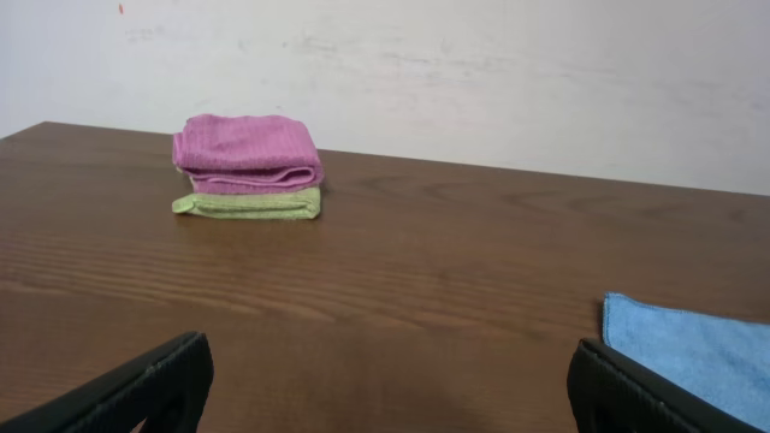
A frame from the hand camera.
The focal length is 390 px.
[request] how far is the blue cloth at x=706, y=350 away from the gripper tips
Answer in meters.
[reply] roughly 0.373 m
